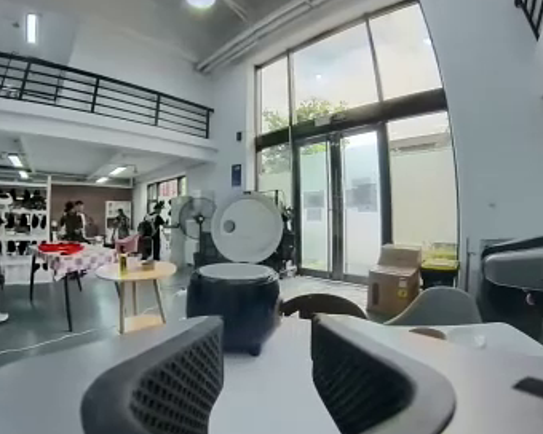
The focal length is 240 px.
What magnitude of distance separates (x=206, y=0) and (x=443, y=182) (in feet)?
17.20

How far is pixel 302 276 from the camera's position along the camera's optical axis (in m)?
4.46

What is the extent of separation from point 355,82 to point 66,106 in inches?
208.77

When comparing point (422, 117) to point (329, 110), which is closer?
point (422, 117)

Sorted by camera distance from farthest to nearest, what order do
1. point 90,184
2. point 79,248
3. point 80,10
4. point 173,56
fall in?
point 90,184 > point 173,56 > point 80,10 > point 79,248

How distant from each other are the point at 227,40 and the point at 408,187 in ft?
17.20

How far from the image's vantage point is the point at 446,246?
9.815ft

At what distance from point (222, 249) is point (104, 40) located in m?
5.72

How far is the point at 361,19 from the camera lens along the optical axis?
3574 mm

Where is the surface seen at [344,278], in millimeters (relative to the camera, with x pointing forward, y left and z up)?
(3965, -1217, -1043)

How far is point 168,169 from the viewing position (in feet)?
22.77

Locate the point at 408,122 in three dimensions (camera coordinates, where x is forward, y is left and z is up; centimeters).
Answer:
(329.5, -211.5, 143.7)

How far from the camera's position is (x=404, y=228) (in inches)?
133.23

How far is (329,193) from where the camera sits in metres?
4.16

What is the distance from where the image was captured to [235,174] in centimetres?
527.3

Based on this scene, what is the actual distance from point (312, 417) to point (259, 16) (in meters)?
6.08

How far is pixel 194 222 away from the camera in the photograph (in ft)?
17.89

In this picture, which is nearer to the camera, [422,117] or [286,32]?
[422,117]

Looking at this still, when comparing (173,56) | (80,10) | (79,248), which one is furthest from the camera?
(173,56)

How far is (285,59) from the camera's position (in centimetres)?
480.3

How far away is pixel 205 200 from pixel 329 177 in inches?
112.63

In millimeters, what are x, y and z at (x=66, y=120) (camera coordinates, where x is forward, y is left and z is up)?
(3155, 3469, 1579)

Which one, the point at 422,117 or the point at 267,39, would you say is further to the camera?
the point at 267,39
